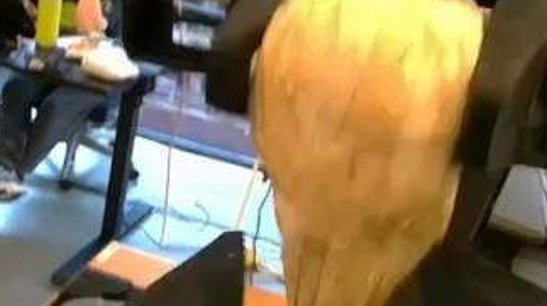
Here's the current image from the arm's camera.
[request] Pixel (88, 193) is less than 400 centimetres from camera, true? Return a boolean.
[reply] True
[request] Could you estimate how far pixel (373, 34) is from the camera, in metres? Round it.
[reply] 0.09 metres.
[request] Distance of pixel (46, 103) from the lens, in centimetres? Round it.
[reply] 237 centimetres.
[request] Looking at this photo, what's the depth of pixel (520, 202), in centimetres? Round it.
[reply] 88 centimetres.
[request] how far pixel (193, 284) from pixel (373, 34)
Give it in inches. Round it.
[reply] 2 inches.
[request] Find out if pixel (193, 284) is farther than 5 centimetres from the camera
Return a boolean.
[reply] True
